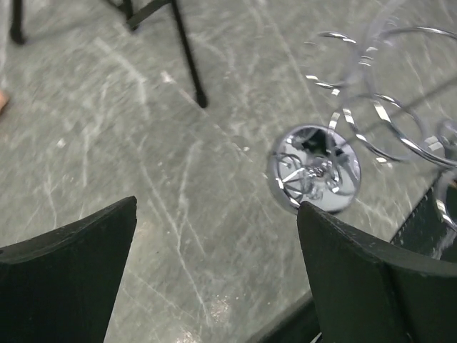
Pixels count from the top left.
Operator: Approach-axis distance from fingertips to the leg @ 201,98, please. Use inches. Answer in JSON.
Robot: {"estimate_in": 10.3}
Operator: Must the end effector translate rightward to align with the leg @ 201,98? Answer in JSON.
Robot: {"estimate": false}
